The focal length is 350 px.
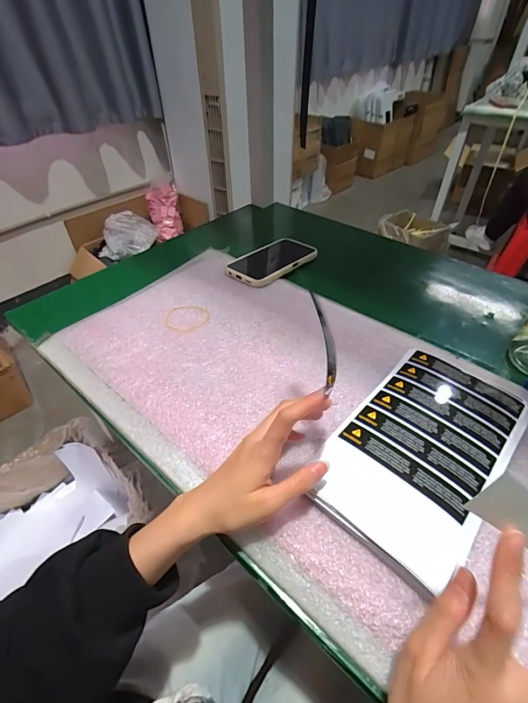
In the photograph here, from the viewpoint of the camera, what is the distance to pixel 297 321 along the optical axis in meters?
0.482

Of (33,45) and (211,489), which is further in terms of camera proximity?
(33,45)

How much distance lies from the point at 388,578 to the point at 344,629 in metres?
0.049

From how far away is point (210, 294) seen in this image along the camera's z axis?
0.537 m

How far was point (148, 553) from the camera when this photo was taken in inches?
10.96

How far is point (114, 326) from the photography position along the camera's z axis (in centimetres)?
48.0

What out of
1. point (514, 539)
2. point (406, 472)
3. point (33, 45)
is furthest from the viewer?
point (33, 45)

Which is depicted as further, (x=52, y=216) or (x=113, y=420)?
(x=52, y=216)

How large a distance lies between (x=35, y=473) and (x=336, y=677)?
713 millimetres

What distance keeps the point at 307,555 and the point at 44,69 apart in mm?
1719

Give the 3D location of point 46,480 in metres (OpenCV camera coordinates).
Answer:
(-0.523, 0.311, 0.849)

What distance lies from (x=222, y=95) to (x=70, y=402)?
1.454 meters

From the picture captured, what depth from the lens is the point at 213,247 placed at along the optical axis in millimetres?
679

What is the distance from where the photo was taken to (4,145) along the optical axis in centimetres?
130.6

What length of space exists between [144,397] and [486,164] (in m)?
2.436

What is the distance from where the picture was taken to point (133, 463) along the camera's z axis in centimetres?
73.5

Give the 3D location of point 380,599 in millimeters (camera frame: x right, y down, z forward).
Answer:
(85, 181, 257)

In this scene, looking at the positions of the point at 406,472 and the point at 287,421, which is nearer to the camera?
the point at 287,421

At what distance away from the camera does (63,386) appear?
1.566m

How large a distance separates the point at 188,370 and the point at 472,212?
241.8 cm

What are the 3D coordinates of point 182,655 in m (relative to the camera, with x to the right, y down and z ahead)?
(-0.096, 0.358, 0.415)

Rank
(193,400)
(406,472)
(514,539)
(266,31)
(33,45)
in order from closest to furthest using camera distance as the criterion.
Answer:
1. (514,539)
2. (406,472)
3. (193,400)
4. (266,31)
5. (33,45)

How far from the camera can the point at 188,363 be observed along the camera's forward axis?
1.428ft
